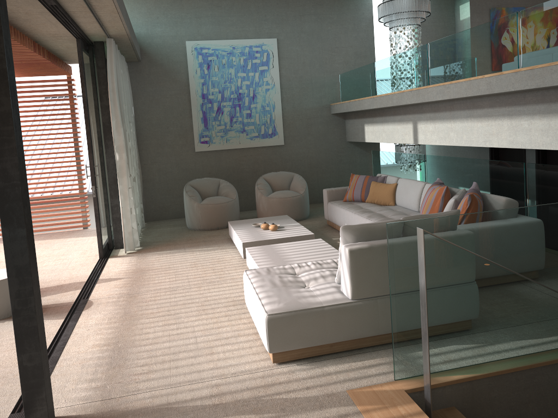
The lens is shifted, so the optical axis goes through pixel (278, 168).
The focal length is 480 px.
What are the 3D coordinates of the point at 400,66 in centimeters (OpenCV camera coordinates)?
(178, -150, 707)

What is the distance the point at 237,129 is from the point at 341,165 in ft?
7.35

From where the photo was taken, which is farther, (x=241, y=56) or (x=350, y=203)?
(x=241, y=56)

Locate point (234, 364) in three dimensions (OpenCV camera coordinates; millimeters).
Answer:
(-304, 1340, 3293)

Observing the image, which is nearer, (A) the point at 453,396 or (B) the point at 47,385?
(B) the point at 47,385

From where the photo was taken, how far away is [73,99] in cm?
861

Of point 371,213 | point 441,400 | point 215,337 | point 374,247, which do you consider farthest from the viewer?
point 371,213

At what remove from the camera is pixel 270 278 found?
3.78 meters

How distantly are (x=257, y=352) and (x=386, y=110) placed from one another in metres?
5.29

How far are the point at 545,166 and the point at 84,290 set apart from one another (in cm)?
517

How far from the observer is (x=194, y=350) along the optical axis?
3551 millimetres

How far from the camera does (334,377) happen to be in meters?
3.03

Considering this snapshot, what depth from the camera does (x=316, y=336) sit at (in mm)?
3238

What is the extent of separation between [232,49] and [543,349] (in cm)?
732

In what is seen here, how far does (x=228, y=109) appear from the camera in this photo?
9.14m

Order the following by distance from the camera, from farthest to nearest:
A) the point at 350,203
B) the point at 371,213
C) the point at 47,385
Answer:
the point at 350,203 > the point at 371,213 > the point at 47,385

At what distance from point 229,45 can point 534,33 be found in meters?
5.75

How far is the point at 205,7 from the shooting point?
8.94m

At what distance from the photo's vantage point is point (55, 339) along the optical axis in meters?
3.94

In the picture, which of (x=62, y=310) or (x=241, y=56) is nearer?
(x=62, y=310)

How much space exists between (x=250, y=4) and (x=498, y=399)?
7868mm

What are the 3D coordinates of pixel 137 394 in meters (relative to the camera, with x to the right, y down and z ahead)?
(-0.88, 1.41, 2.99)

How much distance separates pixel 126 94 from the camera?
25.8 feet
